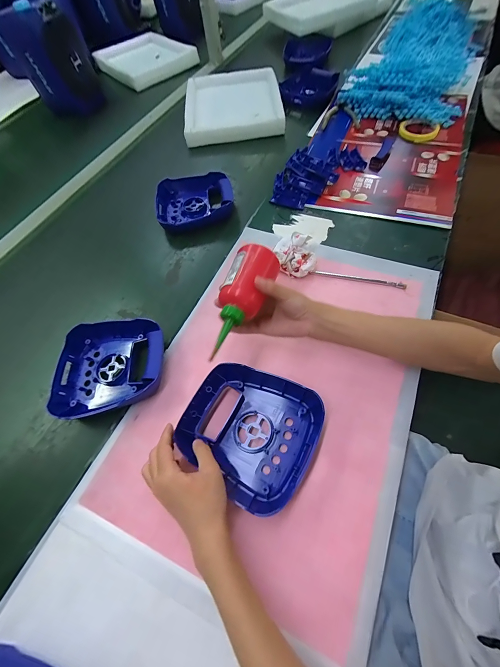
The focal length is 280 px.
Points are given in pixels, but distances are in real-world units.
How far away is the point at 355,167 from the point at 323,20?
0.902 meters

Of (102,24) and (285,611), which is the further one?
(102,24)

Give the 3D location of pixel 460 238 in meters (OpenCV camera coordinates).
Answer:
(0.833, -0.372, 1.084)

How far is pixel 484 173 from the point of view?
2.852 ft

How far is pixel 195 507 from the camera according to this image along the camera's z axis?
1.041ft

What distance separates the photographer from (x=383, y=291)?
51.6 centimetres

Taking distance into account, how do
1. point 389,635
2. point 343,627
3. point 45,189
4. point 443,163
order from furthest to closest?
point 45,189, point 443,163, point 389,635, point 343,627

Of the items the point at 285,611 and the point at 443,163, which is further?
the point at 443,163

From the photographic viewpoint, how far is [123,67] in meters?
1.095

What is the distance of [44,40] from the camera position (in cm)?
86.4

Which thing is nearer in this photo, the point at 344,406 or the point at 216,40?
the point at 344,406

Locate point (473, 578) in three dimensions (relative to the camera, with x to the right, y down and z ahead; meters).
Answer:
(0.295, 0.322, 0.362)

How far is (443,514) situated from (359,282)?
0.398 m

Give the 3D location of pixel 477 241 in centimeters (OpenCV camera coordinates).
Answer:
(89.5, -35.9, 107.8)

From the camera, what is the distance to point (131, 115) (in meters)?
1.093

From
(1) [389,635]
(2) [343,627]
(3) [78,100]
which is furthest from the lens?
(3) [78,100]

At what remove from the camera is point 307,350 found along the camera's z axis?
0.465 metres

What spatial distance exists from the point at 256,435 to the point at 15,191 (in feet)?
4.605

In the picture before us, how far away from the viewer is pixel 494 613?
335 millimetres

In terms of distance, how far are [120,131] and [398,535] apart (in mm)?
1497

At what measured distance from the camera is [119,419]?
1.513 ft

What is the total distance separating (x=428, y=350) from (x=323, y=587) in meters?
0.323

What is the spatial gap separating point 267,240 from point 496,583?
0.645 metres
